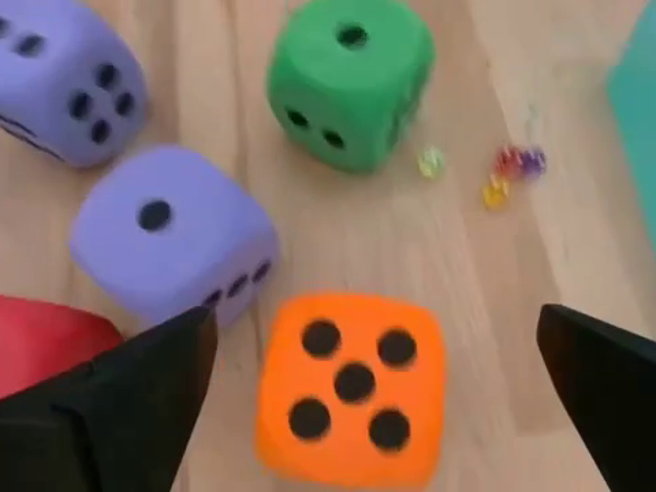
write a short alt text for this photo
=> colourful dice of different sizes are scattered on a wooden surface, seen from above between two black gripper fingers.
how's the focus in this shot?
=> it's rather soft and a bit blurry overall, though the dots on the dice are still readable.
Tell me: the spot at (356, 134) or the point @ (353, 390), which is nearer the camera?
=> point @ (353, 390)
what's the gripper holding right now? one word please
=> nothing
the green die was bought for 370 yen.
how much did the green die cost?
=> the green die cost 370 yen.
